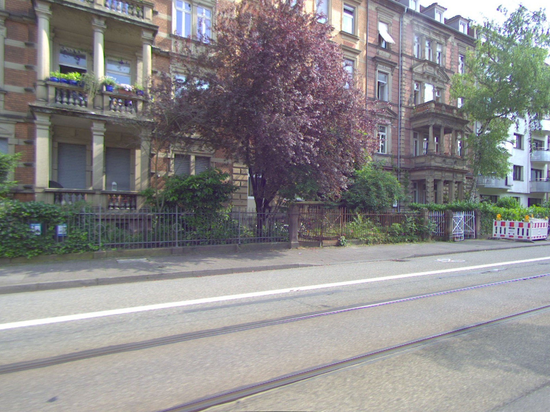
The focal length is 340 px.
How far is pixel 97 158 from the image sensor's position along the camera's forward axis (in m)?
12.9

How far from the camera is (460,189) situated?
976 inches

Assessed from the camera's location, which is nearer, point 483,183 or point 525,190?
point 483,183

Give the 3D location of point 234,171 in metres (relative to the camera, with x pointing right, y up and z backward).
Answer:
(-2.12, 1.74, -17.90)

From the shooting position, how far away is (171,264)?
8.47m

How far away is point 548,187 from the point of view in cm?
3287

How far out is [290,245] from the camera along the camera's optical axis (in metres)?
12.3

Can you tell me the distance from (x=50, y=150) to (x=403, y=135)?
2118cm

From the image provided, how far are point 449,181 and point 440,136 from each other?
3.27 meters

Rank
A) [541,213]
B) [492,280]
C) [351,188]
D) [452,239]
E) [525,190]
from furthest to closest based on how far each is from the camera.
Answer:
[525,190] > [541,213] > [351,188] > [452,239] > [492,280]

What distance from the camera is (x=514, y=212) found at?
817 inches

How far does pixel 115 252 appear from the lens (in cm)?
955

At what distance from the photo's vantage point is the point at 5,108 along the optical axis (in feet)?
43.1

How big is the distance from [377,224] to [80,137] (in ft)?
44.9

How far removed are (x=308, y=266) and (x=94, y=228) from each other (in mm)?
6082

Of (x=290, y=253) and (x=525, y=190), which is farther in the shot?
(x=525, y=190)

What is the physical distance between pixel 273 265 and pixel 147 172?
747cm

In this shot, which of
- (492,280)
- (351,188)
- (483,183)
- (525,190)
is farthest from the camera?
(525,190)

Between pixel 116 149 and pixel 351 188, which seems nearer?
pixel 116 149

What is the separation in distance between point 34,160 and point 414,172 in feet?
71.8

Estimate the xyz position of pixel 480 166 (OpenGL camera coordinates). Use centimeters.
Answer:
(1358, 252, -2217)

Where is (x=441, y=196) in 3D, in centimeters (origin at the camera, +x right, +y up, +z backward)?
(1307, 70, -2636)

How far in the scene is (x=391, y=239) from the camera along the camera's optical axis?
15.1m
